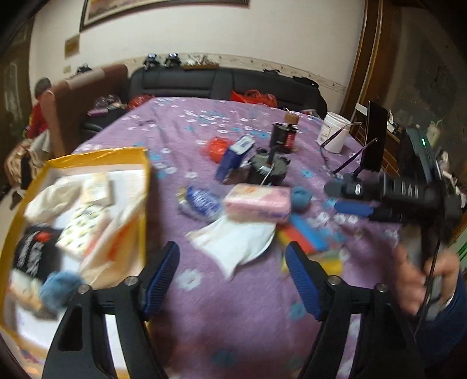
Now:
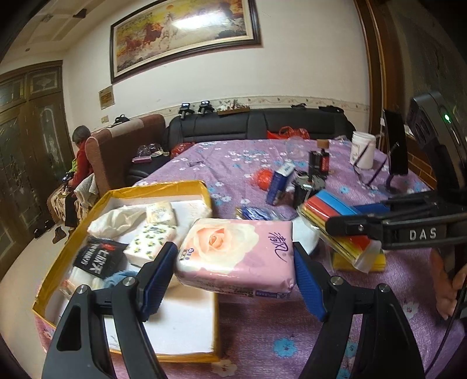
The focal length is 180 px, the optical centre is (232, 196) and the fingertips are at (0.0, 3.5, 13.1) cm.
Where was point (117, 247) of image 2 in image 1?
[53, 234]
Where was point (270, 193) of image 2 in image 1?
[221, 169]
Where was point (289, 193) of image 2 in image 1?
[243, 169]
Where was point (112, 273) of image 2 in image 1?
[48, 272]
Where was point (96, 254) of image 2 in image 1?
[31, 250]
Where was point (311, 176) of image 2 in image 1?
[271, 156]
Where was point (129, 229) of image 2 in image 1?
[65, 207]
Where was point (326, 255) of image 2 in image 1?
[276, 254]
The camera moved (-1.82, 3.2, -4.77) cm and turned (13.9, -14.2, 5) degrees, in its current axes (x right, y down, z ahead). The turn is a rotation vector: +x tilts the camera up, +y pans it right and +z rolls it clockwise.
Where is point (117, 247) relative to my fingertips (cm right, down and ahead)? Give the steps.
Same point in image 1: (53, 234)
Lens distortion: too large to triangulate
Depth by eye ≈ 21.6 cm
Right of the camera ≈ -16.8 cm
Down from the camera ≈ 7.4 cm
From the fingertips = (right, down, depth) - fingertips = (-16.8, 7.4, 21.6) - (0.0, 3.5, 13.1) = (-16.8, 3.9, 8.5) cm
Would the fingertips close on that exact spot? no
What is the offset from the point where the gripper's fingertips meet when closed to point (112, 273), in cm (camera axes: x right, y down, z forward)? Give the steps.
Same point in image 1: (48, 272)
Lens distortion: too large to triangulate
Depth by eye ≈ 17.0 cm
Right of the camera ≈ -14.7 cm
Down from the camera ≈ 9.5 cm
From the fingertips = (right, down, depth) - fingertips = (-14.7, 9.5, 17.0) - (0.0, 3.5, 13.1) = (-14.7, 6.0, 3.9) cm
Would the fingertips close on that exact spot? no
